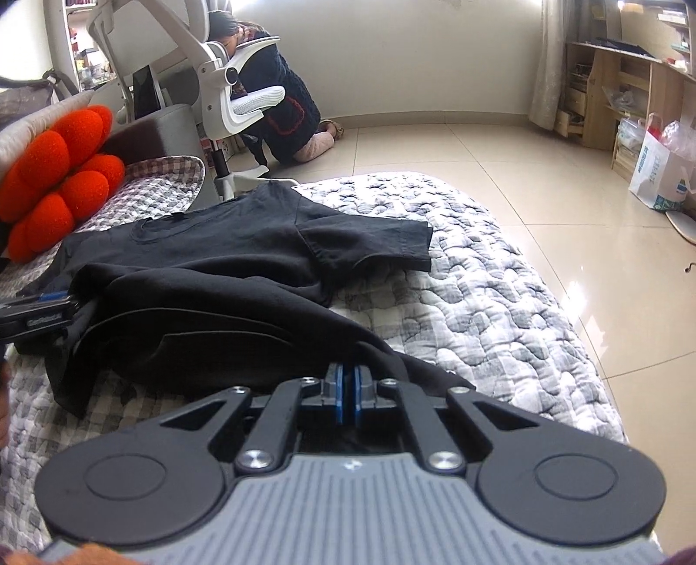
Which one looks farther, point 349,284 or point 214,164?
point 214,164

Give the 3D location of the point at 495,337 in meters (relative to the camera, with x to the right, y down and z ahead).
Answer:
(0.082, 0.027, 0.170)

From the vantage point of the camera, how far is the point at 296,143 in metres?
1.341

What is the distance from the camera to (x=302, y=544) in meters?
0.036

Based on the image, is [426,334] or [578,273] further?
[578,273]

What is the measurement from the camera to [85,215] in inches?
18.61

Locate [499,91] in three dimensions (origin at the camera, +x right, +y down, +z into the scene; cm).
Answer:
(94.6, -125.3, 161.4)

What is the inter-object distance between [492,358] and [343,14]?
2071 mm

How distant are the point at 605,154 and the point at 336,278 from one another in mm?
2096

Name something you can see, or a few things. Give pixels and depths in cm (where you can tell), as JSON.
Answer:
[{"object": "quilted grey-and-white bedcover", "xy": [487, 295], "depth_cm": 19.6}, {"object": "white paper bag", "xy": [657, 174]}, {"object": "tiled floor", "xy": [543, 187], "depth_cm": 109.7}]

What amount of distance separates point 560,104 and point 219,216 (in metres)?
2.128

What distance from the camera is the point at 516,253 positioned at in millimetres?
240

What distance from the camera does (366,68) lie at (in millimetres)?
1637

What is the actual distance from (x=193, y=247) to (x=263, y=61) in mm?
1016

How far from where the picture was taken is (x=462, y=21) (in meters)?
1.352

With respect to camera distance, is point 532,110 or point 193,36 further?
point 532,110

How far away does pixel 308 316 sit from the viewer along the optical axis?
0.471 ft

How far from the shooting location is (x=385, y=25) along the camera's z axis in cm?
143.1
